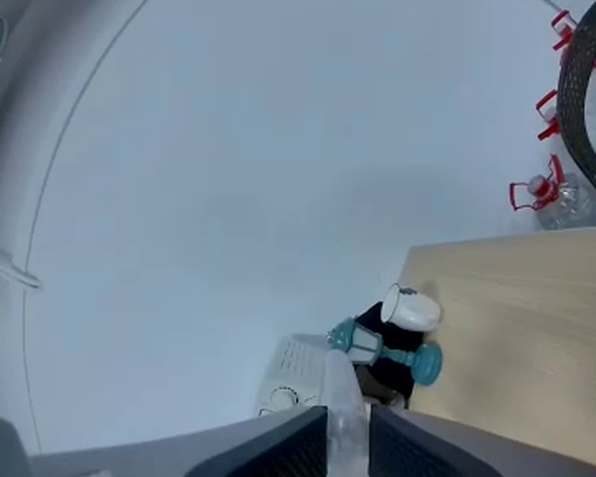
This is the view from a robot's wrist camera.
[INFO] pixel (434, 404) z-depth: 28 centimetres.
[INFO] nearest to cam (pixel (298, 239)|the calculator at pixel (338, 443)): The calculator at pixel (338, 443).
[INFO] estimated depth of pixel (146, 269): 76 centimetres.
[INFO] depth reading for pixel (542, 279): 19 centimetres.
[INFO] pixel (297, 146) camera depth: 75 centimetres.
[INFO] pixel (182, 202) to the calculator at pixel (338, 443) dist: 80 centimetres.
